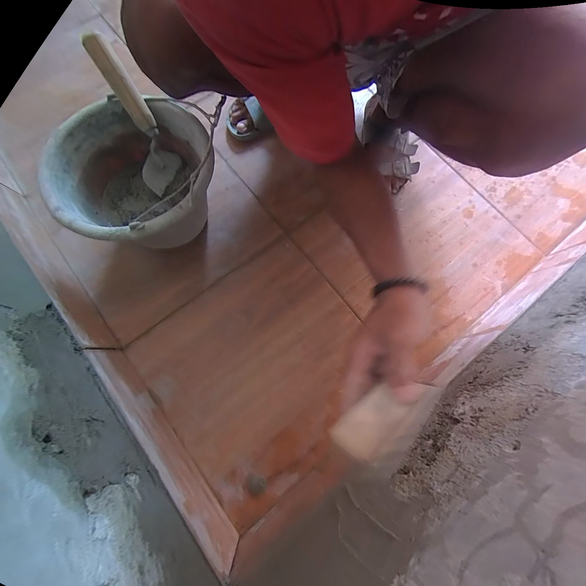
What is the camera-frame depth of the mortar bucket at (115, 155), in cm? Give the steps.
Edges: (37, 171), (213, 171)
Physical span across the view ≈ 31.1 cm
Span in pixels = 213 - 37 = 176 px
Focal length ≈ 260 px
Distance from the camera = focal length * physical span / span in pixels = 260 * 31.1 / 176 = 45.9 cm
